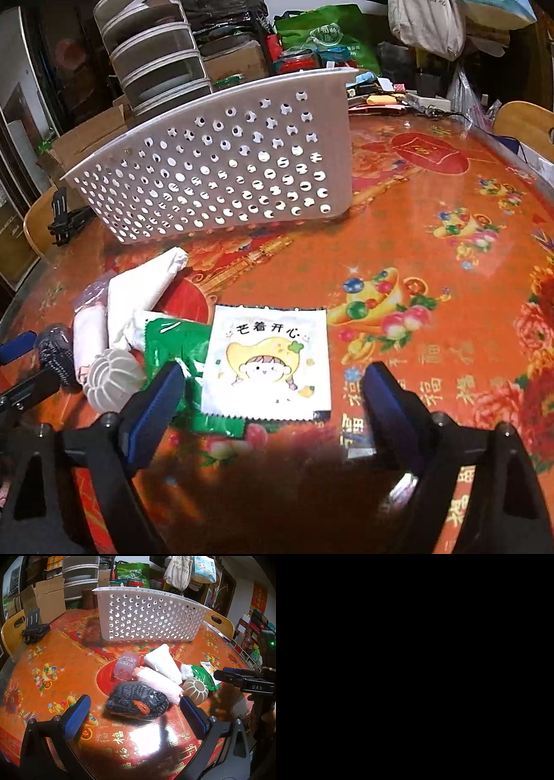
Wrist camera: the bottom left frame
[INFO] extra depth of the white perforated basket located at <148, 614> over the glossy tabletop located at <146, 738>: 86 mm
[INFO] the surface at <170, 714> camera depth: 135 mm
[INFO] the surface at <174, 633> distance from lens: 249 mm
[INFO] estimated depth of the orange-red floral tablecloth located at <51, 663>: 175 mm
